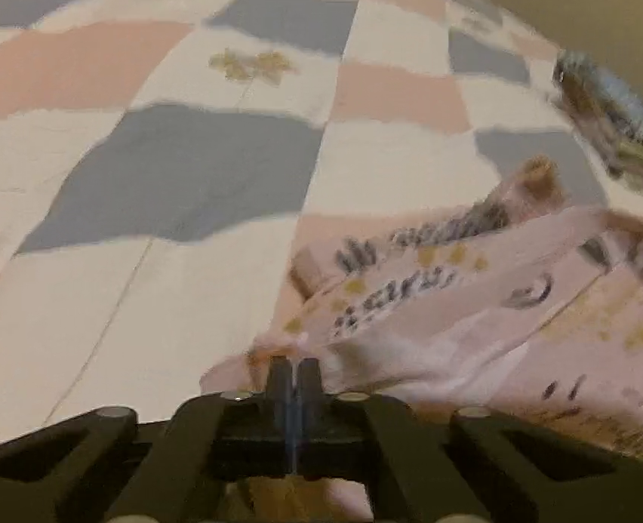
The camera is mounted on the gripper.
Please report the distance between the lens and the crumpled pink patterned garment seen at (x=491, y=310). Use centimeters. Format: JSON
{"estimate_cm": 21.1}
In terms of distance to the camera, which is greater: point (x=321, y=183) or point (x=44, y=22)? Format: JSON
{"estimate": "point (x=44, y=22)"}
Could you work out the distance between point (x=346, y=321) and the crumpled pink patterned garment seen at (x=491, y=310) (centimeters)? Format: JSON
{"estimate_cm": 5.9}
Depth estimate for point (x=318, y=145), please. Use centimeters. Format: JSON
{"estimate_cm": 34.3}
